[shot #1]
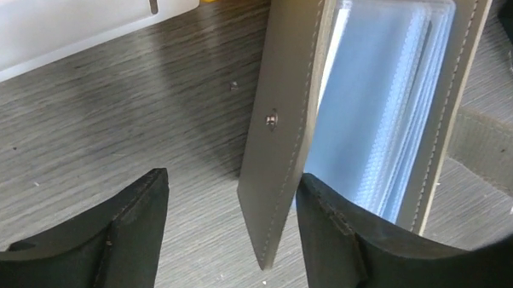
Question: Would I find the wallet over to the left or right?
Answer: right

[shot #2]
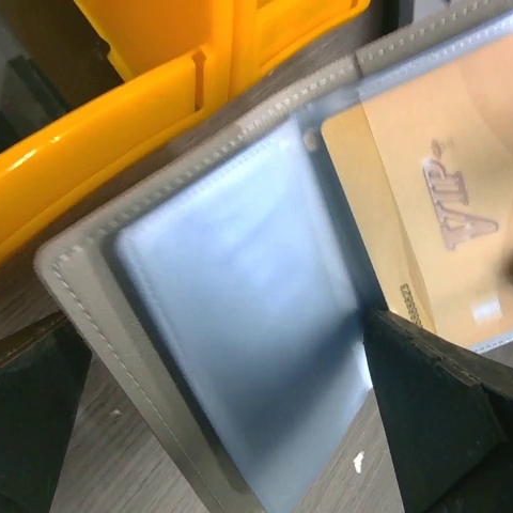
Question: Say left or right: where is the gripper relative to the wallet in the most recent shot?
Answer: left

